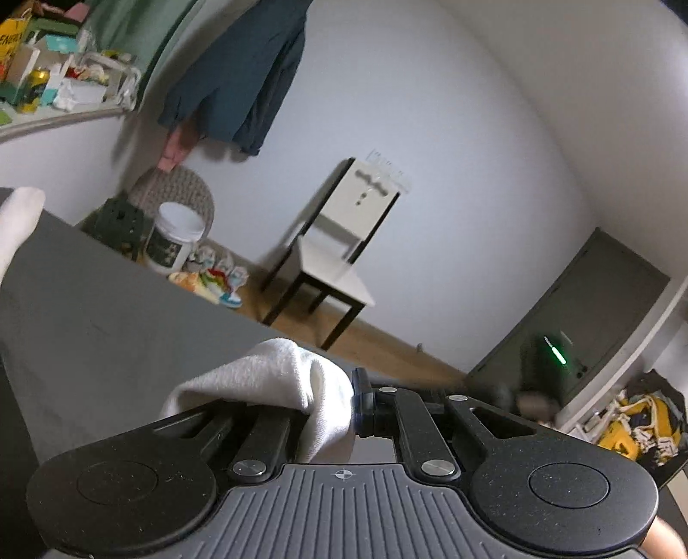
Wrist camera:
Q1. Is the surface at 544,90 nearer to the camera than the dark blue jacket at 241,73, or the other way round? Reply in plain English.
A1. The dark blue jacket at 241,73 is nearer the lens.

Q2. Is the surface at 121,417 nearer to the camera than the surface at 609,326, or the other way round? Reply in plain English.
A2. The surface at 121,417 is nearer the lens.

Q3. Is the surface at 220,362 nearer to the camera than the surface at 528,212, or the other way round? Reply in plain English.
A3. The surface at 220,362 is nearer the lens.

Q4. Taking depth into account, what's the distance between the dark blue jacket at 241,73 and the surface at 528,212? Reply in plain English.
A4. That's roughly 2.03 meters.

Q5. Measure the straight-line distance from the surface at 609,326 to the surface at 121,417. Reply in plain English.
A5. approx 2.96 meters

Q6. Please verify whether the lens is less than 0.7 meters from the surface at 287,178. Write 1 for yes and 0 for no.
A6. 0

